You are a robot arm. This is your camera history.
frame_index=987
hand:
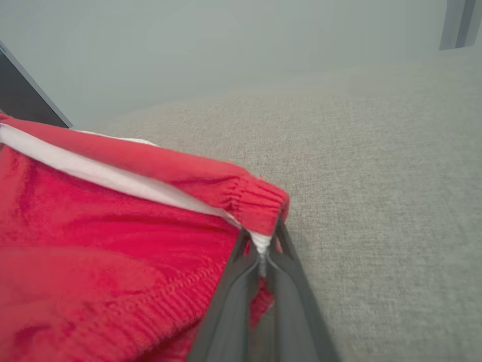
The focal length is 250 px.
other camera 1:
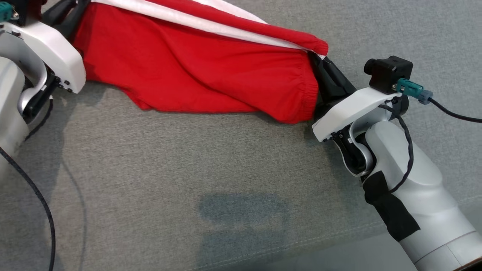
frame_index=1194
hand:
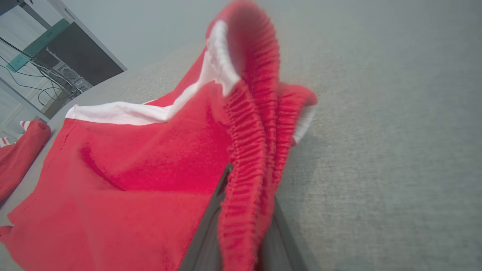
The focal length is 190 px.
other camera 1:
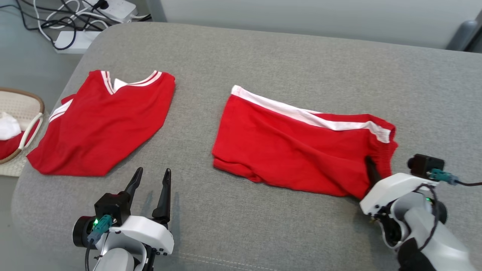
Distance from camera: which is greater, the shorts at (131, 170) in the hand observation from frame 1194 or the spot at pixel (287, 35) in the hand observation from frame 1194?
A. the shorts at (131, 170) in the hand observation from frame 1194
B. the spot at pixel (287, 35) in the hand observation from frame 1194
B
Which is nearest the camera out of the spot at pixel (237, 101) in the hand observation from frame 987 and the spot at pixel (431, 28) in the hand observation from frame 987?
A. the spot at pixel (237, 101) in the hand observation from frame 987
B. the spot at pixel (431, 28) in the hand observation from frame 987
A
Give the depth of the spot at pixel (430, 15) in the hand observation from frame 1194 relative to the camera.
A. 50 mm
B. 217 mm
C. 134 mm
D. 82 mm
C
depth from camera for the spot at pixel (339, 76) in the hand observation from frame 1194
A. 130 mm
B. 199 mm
A
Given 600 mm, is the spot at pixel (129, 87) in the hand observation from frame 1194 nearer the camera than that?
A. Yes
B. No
A
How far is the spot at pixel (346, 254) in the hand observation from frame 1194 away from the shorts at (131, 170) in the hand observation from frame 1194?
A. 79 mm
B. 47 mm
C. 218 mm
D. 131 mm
D
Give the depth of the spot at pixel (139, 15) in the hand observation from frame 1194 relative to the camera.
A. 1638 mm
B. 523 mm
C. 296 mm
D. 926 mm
B
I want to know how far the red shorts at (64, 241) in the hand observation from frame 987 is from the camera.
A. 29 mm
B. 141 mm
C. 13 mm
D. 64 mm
B
